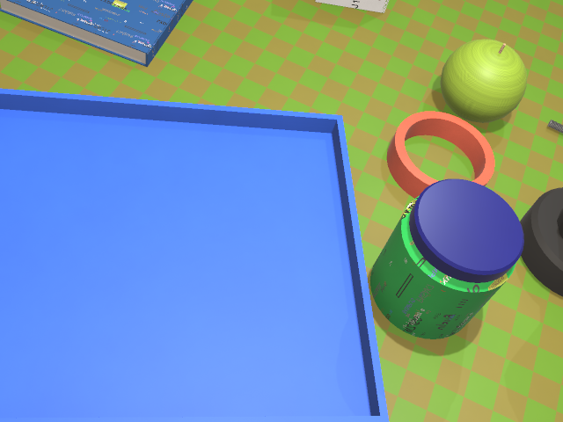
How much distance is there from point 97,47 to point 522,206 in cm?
41.9

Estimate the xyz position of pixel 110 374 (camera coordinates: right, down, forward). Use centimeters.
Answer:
(-11.7, 11.2, 47.7)

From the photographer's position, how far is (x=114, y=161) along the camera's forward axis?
57.8 centimetres

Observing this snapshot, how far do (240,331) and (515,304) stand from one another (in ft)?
0.760

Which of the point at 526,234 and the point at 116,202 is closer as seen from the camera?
the point at 116,202

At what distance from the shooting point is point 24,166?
1.834 feet

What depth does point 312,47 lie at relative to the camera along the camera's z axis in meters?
0.708

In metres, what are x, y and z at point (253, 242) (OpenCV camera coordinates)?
(-0.022, 0.025, 0.559)

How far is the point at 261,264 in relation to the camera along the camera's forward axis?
0.548 m

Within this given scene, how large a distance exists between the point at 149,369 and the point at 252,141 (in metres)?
0.227

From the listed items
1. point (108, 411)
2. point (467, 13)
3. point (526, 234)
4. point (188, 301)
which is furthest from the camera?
point (467, 13)

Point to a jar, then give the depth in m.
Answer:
(446, 258), 0.461 m

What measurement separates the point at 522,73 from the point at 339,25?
0.197 meters

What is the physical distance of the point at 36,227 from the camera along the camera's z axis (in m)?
0.530

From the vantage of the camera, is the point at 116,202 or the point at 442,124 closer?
the point at 116,202

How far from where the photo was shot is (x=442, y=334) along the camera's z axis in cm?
53.0

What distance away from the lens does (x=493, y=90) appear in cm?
63.3

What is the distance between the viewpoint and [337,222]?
58.5 centimetres
